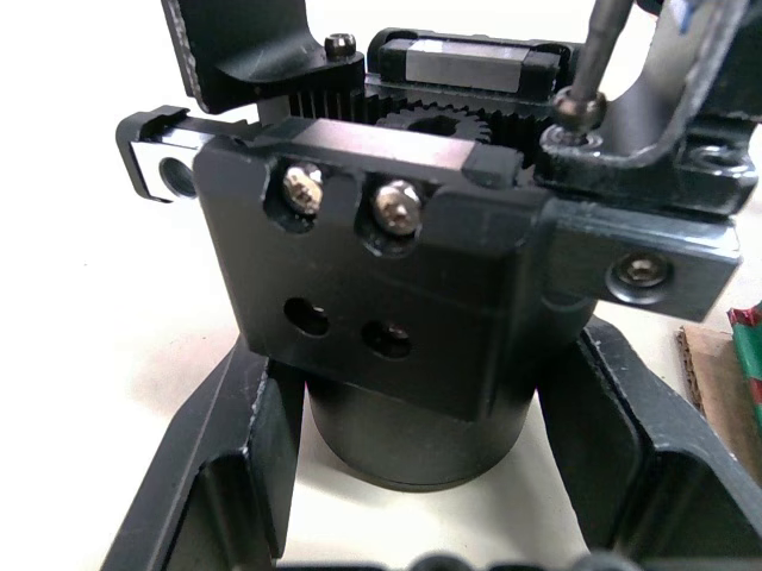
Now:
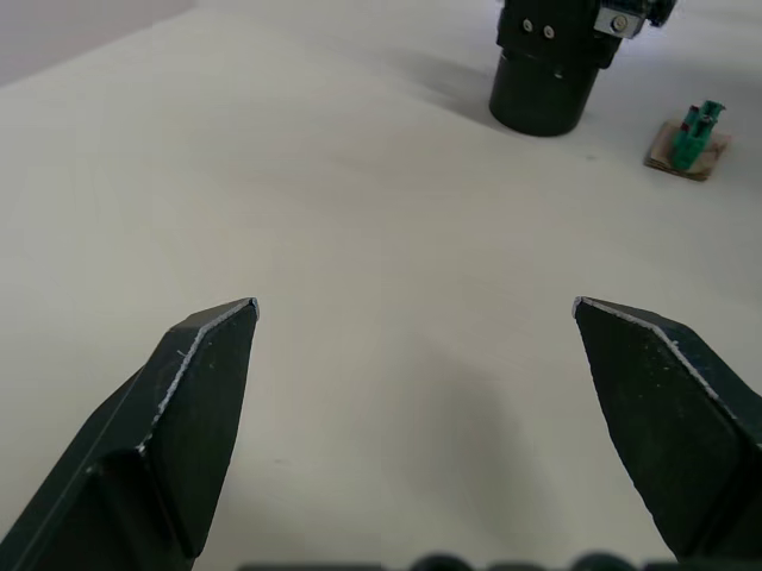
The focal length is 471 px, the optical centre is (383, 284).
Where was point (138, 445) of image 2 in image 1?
on the gripper
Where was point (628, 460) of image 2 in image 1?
on the gripper
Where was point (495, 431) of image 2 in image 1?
out of view
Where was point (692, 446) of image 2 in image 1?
on the gripper
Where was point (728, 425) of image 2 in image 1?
on the gripper
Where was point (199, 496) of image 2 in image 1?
on the gripper
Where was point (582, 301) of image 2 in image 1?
on the gripper
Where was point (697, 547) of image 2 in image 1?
on the gripper
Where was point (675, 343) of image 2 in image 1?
on the gripper
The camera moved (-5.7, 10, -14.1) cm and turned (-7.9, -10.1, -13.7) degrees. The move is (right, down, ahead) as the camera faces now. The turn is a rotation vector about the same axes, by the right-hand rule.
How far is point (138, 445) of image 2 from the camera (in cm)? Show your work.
Same point in image 1: it moves with the camera, so can't triangulate
Estimated depth ≈ 5.6 cm
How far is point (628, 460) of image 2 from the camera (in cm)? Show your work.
Same point in image 1: it moves with the camera, so can't triangulate
Estimated depth ≈ 8.0 cm
